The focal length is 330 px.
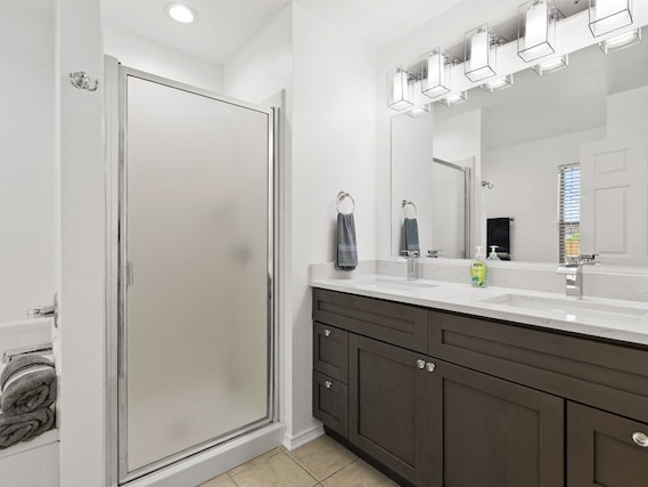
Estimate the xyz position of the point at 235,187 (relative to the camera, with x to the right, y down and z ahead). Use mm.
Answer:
(-481, -300, 1793)

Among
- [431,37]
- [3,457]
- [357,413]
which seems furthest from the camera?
[431,37]

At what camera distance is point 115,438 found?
55.6 inches

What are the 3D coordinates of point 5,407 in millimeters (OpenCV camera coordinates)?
(-1169, 601, 1201)

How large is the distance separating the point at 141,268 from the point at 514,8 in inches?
87.6

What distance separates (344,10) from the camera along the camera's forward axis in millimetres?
1977

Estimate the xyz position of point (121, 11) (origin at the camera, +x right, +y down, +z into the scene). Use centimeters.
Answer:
(-122, -139, 199)

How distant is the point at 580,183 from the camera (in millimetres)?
1558

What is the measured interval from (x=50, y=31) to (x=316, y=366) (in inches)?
99.7

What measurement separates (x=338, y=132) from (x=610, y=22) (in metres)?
1.35

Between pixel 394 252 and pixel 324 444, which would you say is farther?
pixel 394 252

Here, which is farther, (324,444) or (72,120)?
(324,444)

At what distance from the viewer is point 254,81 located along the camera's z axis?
223cm

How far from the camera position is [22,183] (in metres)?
1.87

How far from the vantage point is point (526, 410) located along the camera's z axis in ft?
3.74

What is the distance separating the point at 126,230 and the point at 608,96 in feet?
7.18

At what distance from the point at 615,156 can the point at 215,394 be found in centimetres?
217

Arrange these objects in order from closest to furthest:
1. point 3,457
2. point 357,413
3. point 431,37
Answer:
point 3,457, point 357,413, point 431,37

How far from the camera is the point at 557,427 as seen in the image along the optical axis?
3.49ft

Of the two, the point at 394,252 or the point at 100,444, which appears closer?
the point at 100,444

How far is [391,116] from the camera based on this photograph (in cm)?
233

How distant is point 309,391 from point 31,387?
1.31 m

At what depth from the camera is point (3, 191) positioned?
1822 millimetres
